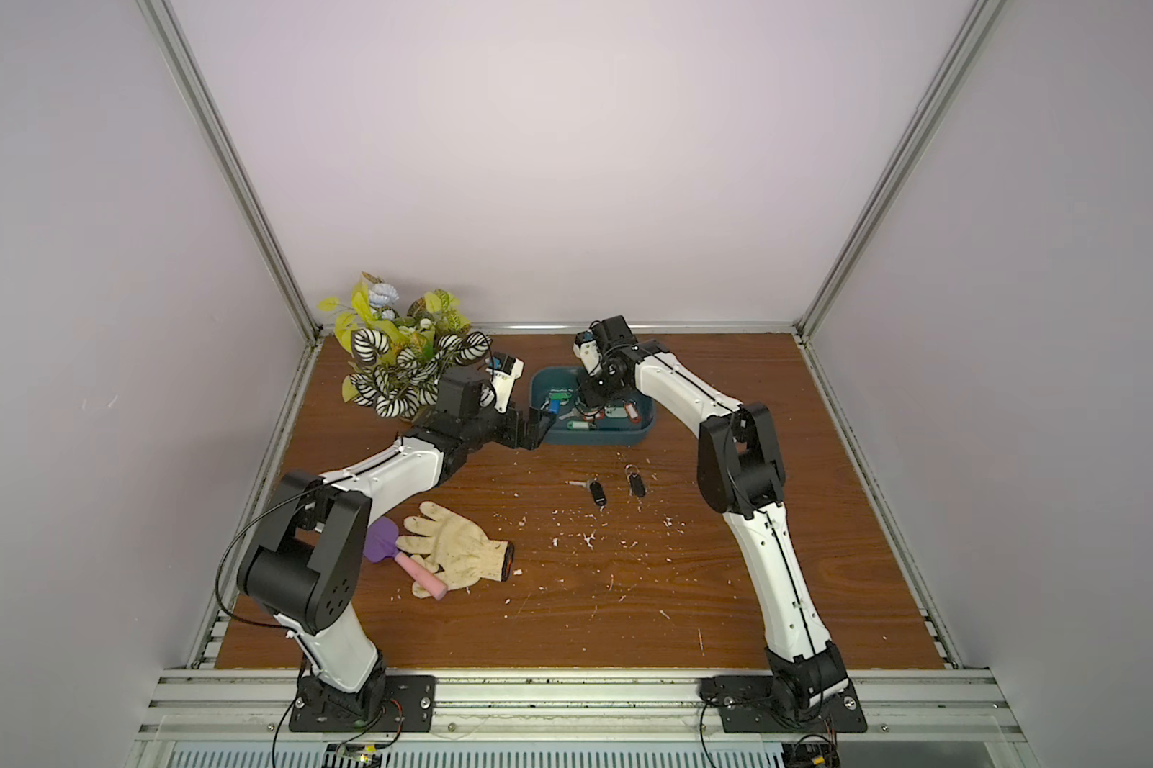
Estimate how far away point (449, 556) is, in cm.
88.9
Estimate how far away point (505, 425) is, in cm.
83.4
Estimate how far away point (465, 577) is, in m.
0.87
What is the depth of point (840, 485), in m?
0.99
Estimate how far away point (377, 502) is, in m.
0.55
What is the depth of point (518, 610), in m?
0.84
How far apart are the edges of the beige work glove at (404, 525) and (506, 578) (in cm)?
20.5
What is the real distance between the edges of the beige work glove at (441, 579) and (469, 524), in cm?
10.0
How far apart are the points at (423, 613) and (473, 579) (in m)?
0.09
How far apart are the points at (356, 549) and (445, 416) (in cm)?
26.9
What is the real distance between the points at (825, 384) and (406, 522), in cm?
96.9
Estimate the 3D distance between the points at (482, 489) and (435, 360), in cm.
28.2
